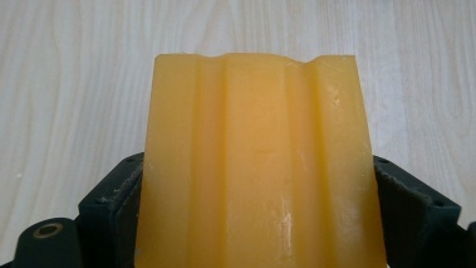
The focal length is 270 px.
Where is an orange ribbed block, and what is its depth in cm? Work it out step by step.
Location: (260, 229)
Opposite edges: (143, 178), (373, 178)
Span in the image = 373 - 143 = 230 px
Actual span: about 6.5 cm
Depth = focal length * actual span / span in the image = 270 * 6.5 / 230 = 7.6 cm
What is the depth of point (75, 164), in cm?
18.8
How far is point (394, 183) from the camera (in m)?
0.074
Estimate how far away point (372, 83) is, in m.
0.193
